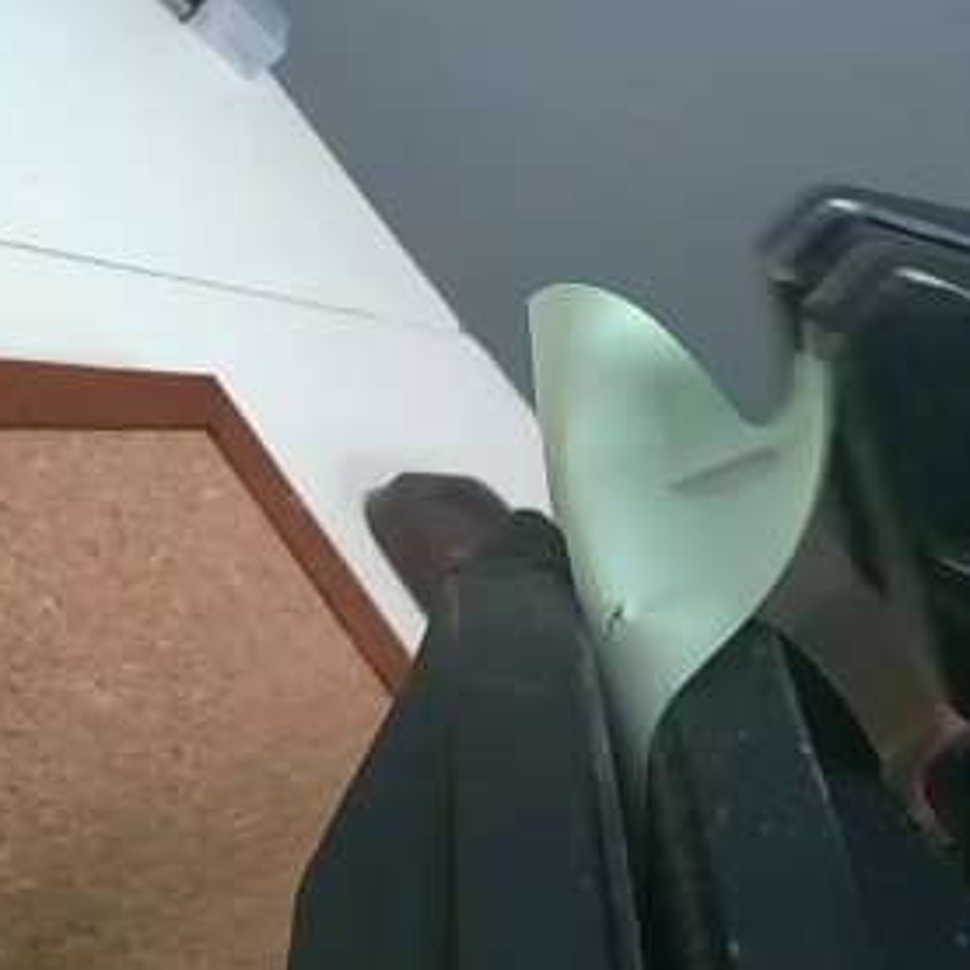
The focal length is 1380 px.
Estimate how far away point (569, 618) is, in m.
0.077
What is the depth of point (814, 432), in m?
0.087
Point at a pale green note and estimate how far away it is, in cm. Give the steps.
Position in the image: (670, 463)
Opposite edges: (569, 547), (806, 521)
Span in pixels = √((806 - 569)² + (547 - 521)²) = 238 px
Actual span ≈ 1.5 cm
Depth = focal length · actual span / span in pixels = 1380 · 1.5 / 238 = 8.7 cm
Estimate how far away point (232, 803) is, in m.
0.250
